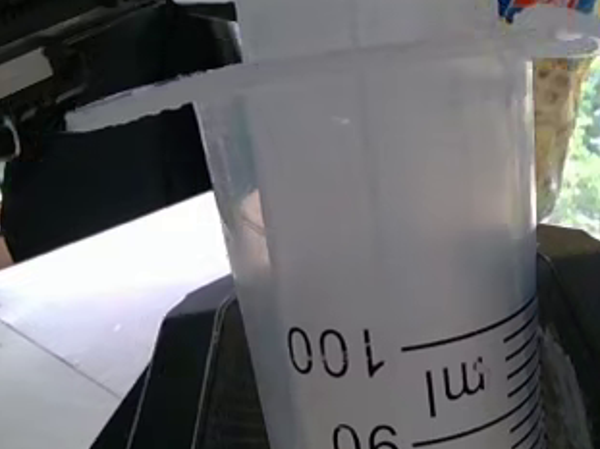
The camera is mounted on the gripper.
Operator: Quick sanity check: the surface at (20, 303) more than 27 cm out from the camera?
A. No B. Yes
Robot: B.
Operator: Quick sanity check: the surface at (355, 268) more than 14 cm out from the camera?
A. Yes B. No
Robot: B.
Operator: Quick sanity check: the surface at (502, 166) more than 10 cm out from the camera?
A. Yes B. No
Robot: B.
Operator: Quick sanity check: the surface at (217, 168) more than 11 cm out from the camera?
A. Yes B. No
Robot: B.
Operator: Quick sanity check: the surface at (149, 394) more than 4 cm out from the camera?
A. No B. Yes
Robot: B.
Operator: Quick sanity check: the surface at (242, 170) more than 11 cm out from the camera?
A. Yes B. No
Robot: B.
